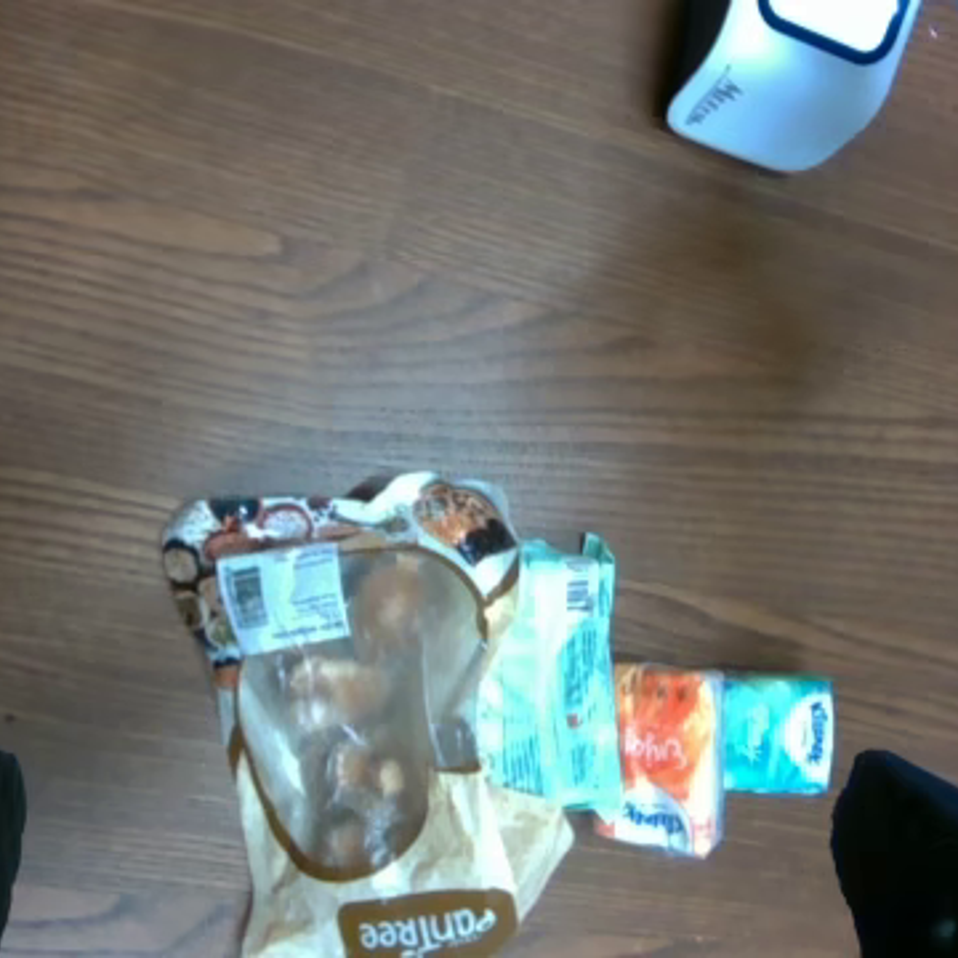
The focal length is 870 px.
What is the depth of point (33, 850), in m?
0.342
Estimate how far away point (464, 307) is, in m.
0.404
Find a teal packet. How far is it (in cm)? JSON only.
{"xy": [781, 719], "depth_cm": 40.0}
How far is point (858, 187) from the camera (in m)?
0.465
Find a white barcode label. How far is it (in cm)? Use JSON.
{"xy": [286, 602], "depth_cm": 33.7}
